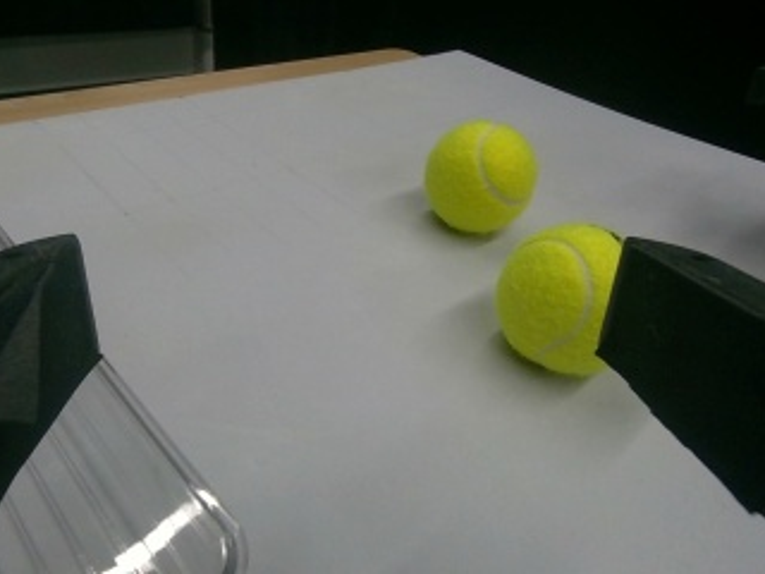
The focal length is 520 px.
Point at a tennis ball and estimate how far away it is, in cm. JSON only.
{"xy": [555, 281], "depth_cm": 20.8}
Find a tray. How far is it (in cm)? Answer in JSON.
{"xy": [111, 508], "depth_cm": 16.7}
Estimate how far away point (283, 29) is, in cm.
161.5
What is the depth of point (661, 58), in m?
0.672
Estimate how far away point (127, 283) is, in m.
0.254
